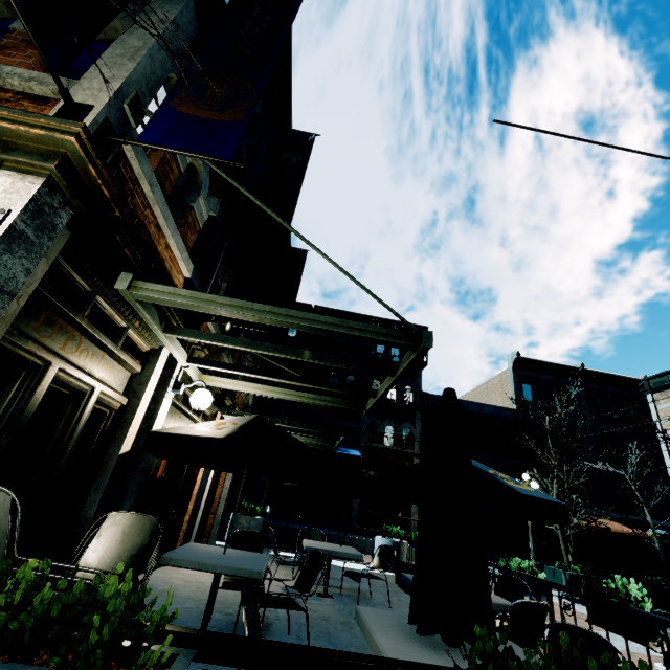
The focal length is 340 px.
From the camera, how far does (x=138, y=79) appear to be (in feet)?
9.47

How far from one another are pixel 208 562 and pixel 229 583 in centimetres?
127

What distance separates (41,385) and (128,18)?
367 cm

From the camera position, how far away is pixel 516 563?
6008mm

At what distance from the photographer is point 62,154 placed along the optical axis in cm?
221

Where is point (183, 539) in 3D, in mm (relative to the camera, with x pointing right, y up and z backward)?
(-3260, -4410, -7219)

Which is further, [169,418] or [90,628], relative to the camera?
[169,418]

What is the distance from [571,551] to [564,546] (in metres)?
0.43

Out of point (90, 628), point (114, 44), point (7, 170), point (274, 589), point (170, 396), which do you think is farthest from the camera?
point (274, 589)

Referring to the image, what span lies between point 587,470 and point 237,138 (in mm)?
28375

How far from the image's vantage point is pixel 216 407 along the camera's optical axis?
7.86m

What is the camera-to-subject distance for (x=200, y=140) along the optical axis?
108 inches

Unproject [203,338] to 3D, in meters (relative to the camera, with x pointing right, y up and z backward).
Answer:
(-1.56, -0.04, -3.99)

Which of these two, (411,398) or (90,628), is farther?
(411,398)

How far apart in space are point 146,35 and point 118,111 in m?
0.95

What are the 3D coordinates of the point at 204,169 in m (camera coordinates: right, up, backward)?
(-1.86, 2.37, -4.79)

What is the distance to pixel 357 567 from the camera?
1013cm

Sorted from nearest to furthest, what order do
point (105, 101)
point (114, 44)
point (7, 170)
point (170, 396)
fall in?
point (7, 170)
point (105, 101)
point (114, 44)
point (170, 396)

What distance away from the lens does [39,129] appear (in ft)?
6.96

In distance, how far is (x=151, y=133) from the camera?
107 inches

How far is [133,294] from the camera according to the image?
3.19m

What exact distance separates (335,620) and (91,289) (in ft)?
18.8

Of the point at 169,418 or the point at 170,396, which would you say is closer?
the point at 170,396
